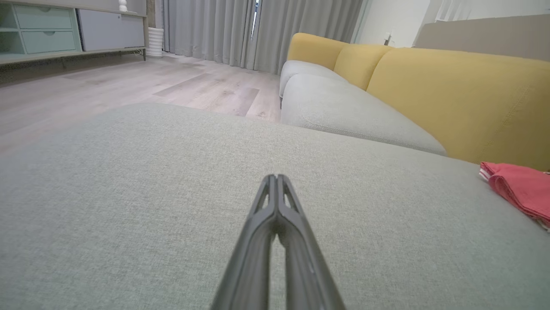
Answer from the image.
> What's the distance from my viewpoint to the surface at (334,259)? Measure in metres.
0.196
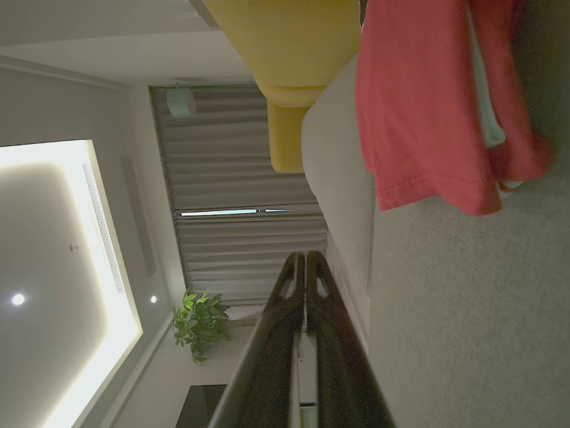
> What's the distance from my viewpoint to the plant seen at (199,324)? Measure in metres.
3.320
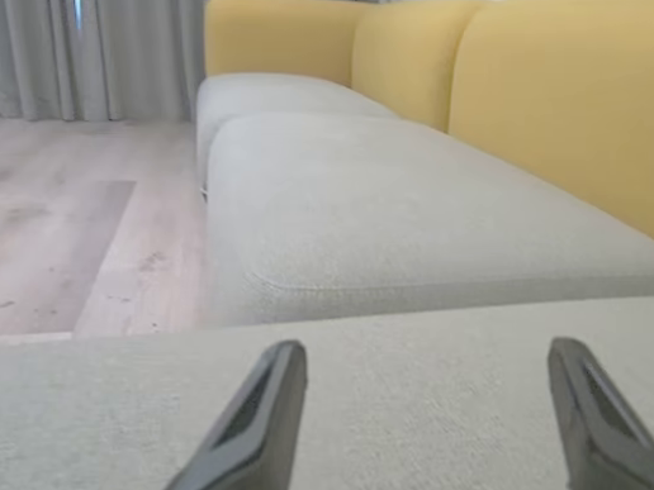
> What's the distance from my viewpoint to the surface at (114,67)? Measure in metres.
3.520
